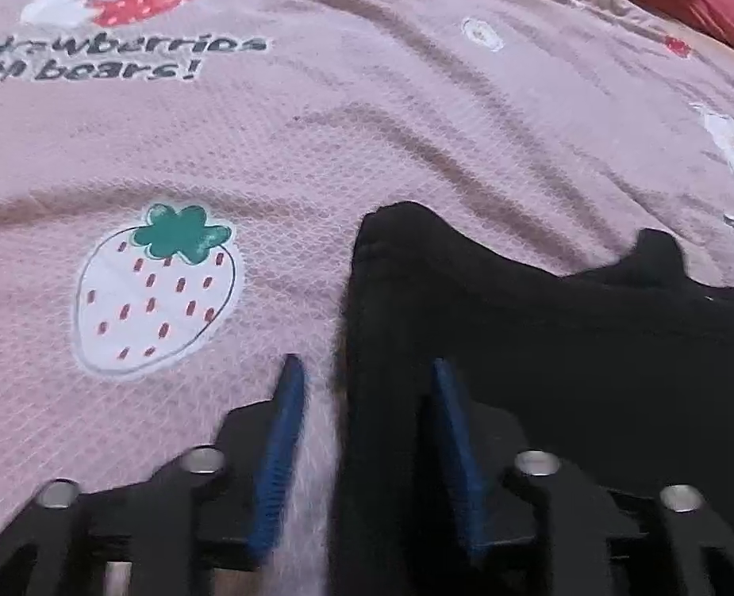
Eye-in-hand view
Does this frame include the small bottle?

nope

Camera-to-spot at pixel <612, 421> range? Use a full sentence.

From the lens, the spot at pixel <612, 421> is about 14.1 cm away.

